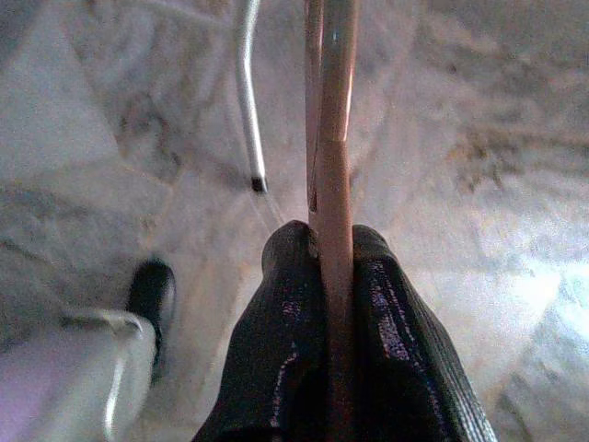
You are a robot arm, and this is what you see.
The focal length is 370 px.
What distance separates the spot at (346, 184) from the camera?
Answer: It's about 7.9cm away.
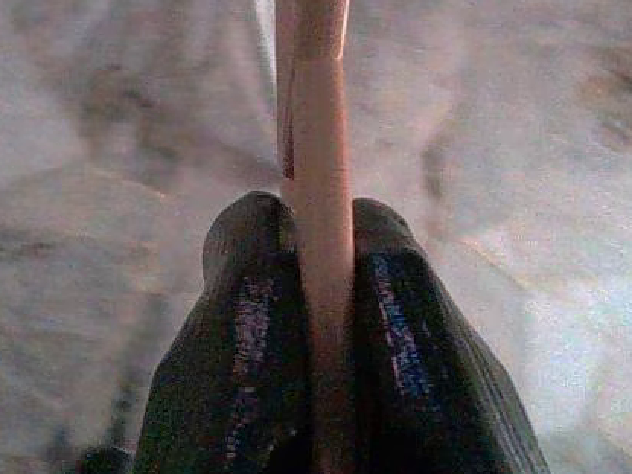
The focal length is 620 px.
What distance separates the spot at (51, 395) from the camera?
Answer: It's about 62.1cm away.
